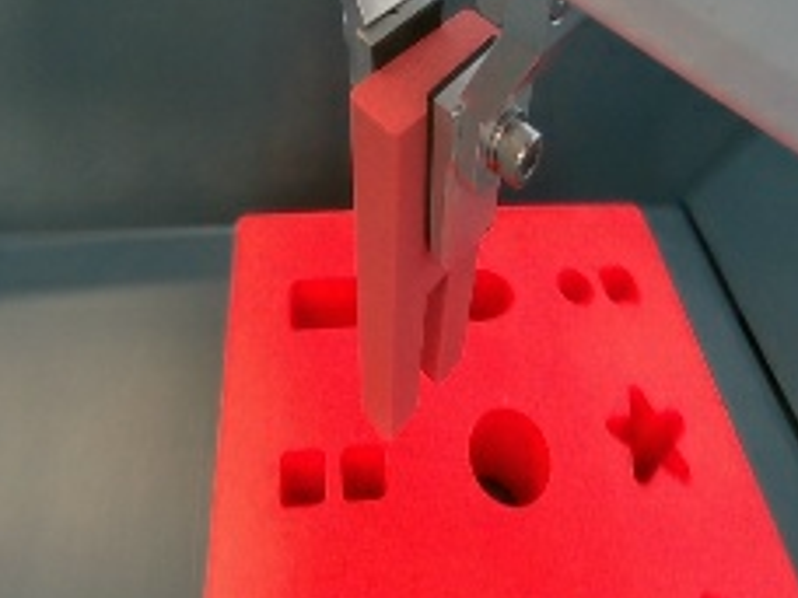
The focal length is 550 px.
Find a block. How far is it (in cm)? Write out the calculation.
Location: (568, 543)
Edges: (215, 480), (754, 480)
Size in pixels = 754 - 215 = 539 px
Physical size ≈ 22.8 cm
Depth = focal length · physical size / size in pixels = 550 · 22.8 / 539 = 23.3 cm
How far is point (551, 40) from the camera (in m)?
0.102
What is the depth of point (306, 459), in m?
0.229
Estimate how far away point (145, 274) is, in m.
0.328
